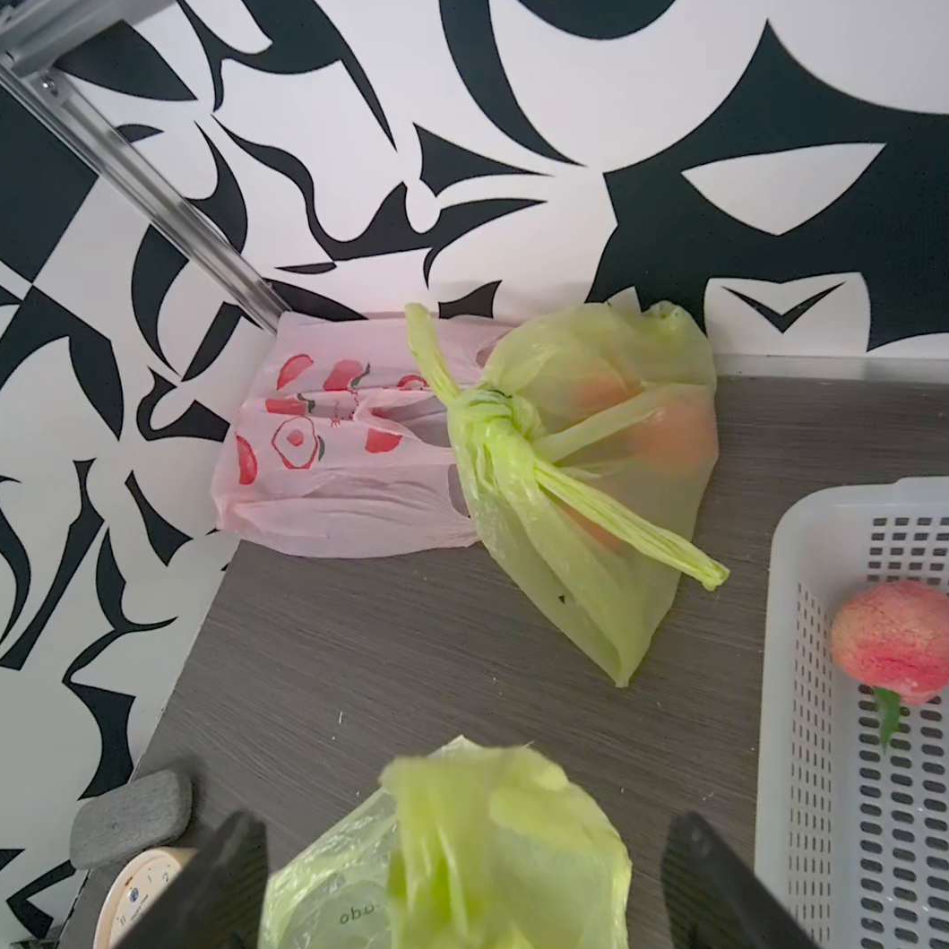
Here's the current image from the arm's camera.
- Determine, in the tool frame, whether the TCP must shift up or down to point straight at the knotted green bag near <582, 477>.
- down
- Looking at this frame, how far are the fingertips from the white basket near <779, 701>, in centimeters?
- 27.3 centimetres
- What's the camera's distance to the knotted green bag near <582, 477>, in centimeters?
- 39.0 centimetres
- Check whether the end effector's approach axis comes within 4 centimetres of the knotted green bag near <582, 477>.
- nope
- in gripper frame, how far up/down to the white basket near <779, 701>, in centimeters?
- down: 14.1 centimetres
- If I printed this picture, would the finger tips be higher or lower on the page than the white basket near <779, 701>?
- lower
